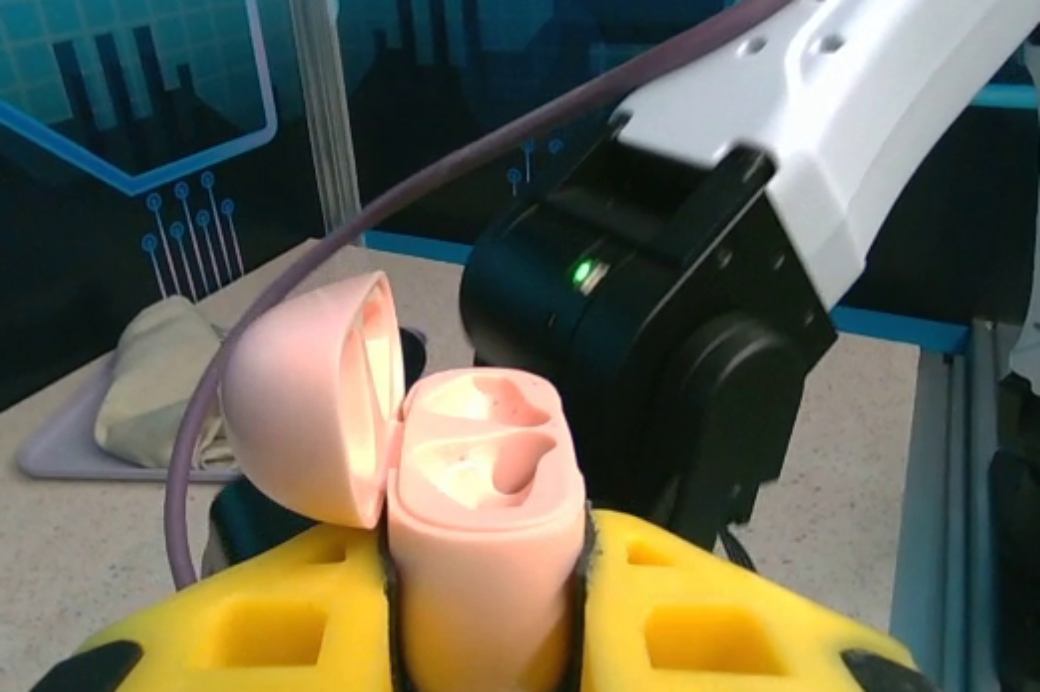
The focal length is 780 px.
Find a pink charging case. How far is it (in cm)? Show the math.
Position in the image: (466, 457)
Edges: (293, 299), (567, 642)
Size in the image = √((567 - 293)² + (642 - 299)²) = 439 px
Real size ≈ 4.4 cm
Depth = focal length × real size / size in the image = 780 × 4.4 / 439 = 7.8 cm
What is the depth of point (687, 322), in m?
0.162
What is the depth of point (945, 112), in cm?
20.2
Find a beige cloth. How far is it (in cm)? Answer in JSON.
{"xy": [168, 346], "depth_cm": 69.0}
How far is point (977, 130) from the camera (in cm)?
65.3
